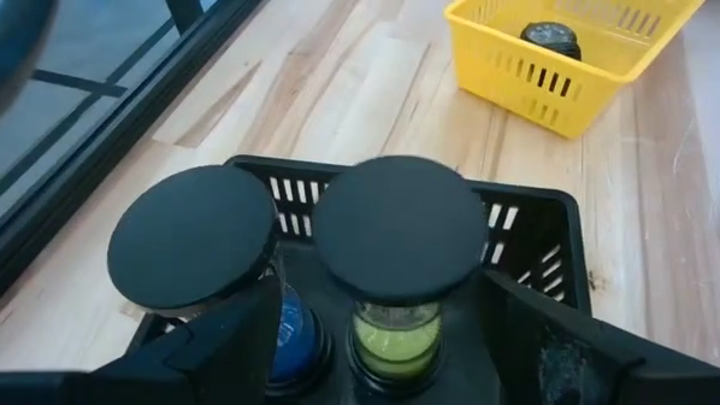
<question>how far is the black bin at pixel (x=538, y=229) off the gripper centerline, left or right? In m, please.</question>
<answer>Around 0.072 m to the right.</answer>
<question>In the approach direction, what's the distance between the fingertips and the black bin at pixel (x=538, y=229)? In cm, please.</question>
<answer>6.0 cm ahead.</answer>
